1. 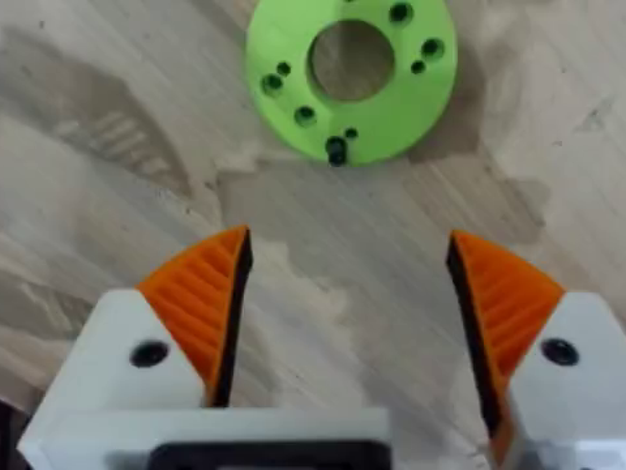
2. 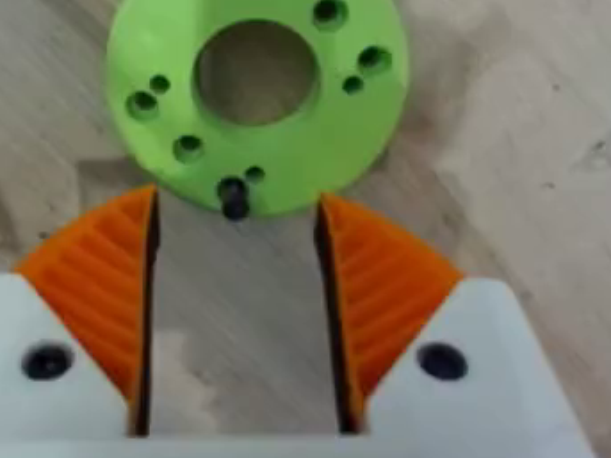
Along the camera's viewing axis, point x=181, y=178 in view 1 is 25.0 cm out.
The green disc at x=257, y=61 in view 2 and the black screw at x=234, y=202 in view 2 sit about 4.6 cm from each other.
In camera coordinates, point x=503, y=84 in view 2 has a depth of 21.4 cm.
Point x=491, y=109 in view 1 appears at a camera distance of 22.0 cm.
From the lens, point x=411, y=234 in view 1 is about 25.7 cm away.
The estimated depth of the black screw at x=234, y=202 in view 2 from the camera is 19.4 cm.
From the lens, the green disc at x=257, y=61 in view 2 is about 20.2 cm away.
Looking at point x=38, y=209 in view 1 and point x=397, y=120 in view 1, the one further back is point x=38, y=209 in view 1.
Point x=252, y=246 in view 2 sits 23.4 cm from the camera.
